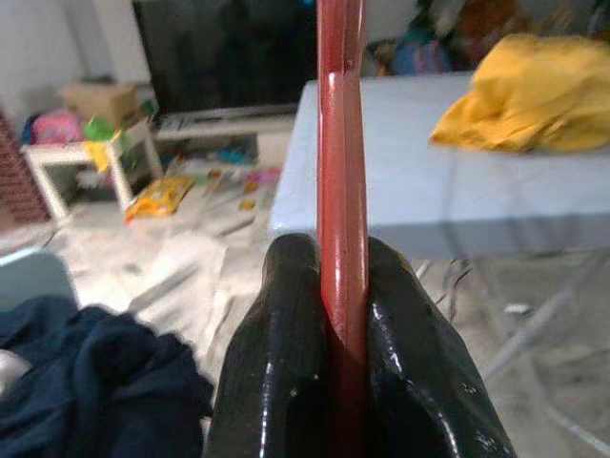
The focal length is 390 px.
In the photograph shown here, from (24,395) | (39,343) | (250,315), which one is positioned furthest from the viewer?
(39,343)

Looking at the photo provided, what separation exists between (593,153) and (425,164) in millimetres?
197

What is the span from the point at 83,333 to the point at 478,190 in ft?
1.432

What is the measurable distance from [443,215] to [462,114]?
24.0 cm

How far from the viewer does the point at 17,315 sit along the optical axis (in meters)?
0.483

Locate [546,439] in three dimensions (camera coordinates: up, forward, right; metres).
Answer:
(-0.470, 0.868, 0.530)

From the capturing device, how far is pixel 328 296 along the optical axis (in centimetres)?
6.6

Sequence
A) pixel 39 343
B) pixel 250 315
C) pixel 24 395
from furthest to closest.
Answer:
1. pixel 39 343
2. pixel 24 395
3. pixel 250 315

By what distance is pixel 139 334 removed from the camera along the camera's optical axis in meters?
0.415

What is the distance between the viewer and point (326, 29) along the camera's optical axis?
82 mm

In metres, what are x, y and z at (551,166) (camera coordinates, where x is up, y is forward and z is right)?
(0.070, 0.435, 0.272)

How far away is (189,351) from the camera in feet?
1.467

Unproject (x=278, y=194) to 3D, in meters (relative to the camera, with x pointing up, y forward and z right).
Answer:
(0.038, 0.430, -0.034)

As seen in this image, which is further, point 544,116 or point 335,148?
point 544,116

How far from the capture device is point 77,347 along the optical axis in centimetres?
38.3

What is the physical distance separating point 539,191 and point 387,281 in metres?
0.390

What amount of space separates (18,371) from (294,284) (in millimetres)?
439

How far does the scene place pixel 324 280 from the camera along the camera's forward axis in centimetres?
6.8

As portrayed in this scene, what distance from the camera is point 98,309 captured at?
0.490m

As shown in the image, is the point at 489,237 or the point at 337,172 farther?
the point at 489,237

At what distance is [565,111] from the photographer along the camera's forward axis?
1.443 ft

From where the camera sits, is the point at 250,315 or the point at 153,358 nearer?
the point at 250,315

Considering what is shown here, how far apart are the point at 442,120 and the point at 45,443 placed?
549 millimetres
